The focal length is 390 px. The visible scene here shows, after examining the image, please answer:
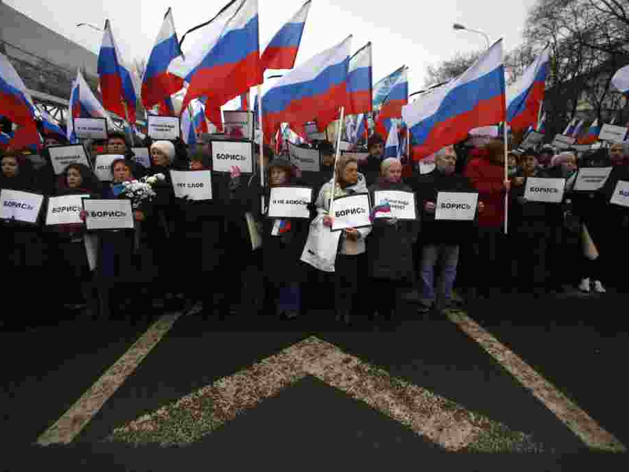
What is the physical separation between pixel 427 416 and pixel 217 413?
55.5 inches

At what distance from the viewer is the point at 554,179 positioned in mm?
4578

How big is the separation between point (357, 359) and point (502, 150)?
2974 mm

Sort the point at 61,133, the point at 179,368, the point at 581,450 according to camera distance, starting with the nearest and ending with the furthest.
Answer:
1. the point at 581,450
2. the point at 179,368
3. the point at 61,133

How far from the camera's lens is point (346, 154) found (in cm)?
503

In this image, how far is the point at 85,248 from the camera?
165 inches

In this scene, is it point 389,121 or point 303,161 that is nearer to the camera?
point 303,161

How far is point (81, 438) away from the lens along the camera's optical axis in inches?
95.5

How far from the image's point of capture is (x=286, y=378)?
3034mm

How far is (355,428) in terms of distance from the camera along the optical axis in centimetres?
245

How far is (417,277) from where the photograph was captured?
203 inches

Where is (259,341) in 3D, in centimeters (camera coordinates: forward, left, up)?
(366, 51, -100)

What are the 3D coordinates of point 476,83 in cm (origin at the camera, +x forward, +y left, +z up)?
(432, -183, 171)

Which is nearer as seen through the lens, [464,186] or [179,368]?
[179,368]

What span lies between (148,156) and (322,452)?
505 centimetres

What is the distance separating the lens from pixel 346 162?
404 cm

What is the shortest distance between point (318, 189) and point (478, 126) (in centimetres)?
192

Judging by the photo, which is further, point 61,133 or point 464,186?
point 61,133

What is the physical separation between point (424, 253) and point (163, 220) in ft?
9.52

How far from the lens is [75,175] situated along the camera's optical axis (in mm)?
4102

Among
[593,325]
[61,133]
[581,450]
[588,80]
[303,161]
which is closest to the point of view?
[581,450]

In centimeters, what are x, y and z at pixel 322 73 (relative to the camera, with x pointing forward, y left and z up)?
(440, -9, 184)

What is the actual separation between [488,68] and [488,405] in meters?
3.51
